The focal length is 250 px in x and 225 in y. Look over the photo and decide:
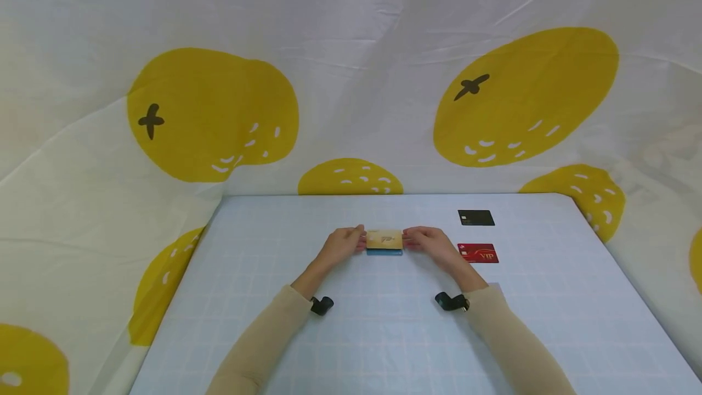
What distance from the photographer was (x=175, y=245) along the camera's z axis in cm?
52.6

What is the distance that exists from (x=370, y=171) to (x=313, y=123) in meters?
0.211

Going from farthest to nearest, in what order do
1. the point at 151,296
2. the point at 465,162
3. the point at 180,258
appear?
1. the point at 465,162
2. the point at 180,258
3. the point at 151,296

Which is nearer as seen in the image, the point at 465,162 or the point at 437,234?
the point at 437,234

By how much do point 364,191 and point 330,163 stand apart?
147mm

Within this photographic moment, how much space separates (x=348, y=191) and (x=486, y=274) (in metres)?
0.421

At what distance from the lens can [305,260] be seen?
60.9cm

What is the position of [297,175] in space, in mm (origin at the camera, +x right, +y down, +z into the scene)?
(-147, -64, 685)

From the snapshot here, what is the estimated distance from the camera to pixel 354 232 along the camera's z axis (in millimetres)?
534

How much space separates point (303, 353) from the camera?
483 mm

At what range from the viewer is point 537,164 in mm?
639

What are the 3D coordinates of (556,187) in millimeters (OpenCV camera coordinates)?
(566, -28, 704)

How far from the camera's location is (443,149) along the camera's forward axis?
601mm

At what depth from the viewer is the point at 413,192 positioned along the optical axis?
29.64 inches

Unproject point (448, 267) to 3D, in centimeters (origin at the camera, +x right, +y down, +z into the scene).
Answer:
(19.1, 15.6, 50.3)

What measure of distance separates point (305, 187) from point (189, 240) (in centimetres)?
31.5

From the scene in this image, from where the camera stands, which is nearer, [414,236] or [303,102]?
[303,102]

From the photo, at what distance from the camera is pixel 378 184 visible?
0.714 m

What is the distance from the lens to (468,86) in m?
0.470

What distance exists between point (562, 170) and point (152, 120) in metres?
0.909

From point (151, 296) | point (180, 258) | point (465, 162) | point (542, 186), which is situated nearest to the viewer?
point (151, 296)

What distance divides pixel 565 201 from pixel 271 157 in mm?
812

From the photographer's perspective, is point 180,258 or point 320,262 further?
point 180,258
